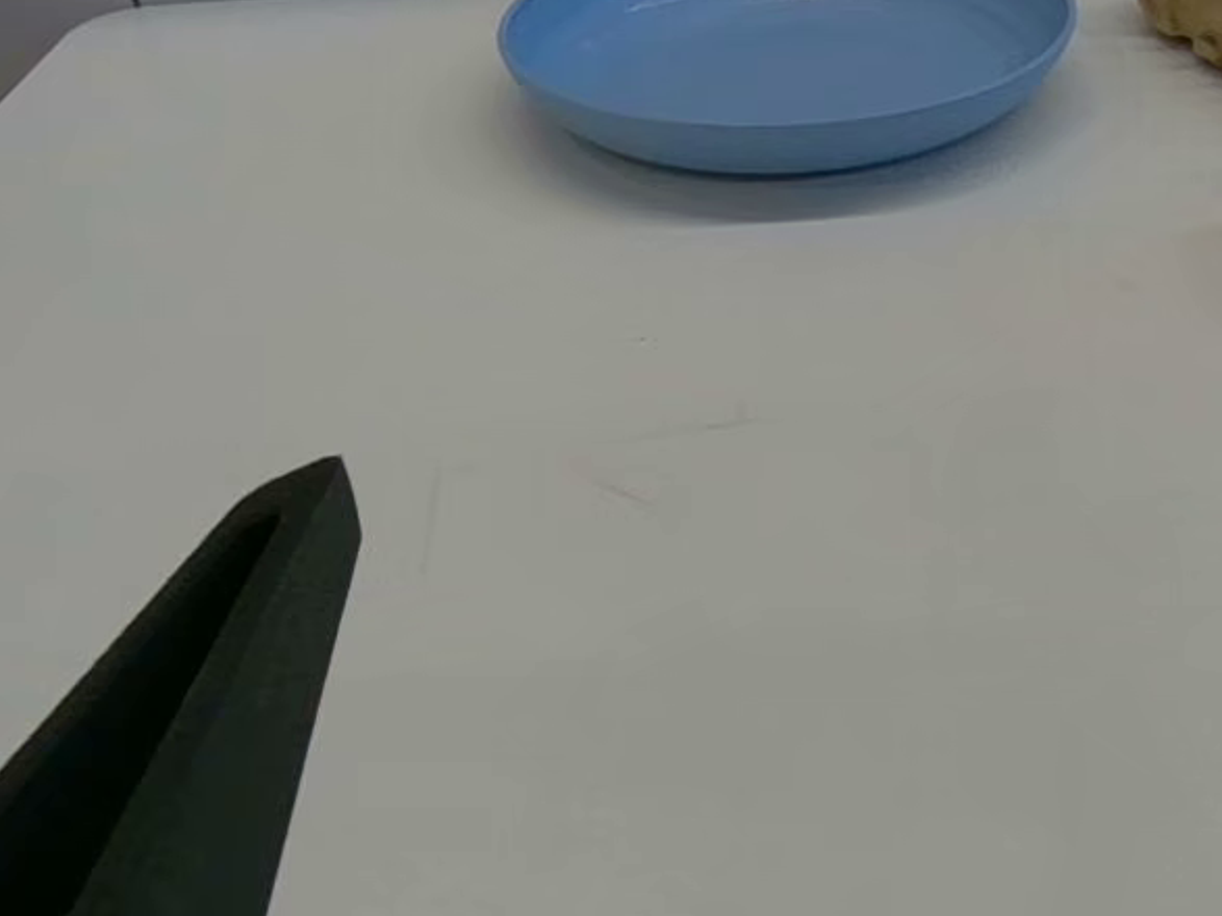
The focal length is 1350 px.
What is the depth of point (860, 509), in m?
0.307
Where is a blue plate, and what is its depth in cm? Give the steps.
Position in the image: (762, 48)
Opposite edges: (507, 60), (1069, 33)
Size in the image = sqrt((1069 - 507)^2 + (60 - 33)^2) = 563 px
Physical size: about 19.6 cm
Depth = focal length * physical size / size in the image = 1350 * 19.6 / 563 = 47.0 cm
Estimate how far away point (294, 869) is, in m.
0.240
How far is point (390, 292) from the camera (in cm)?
39.3
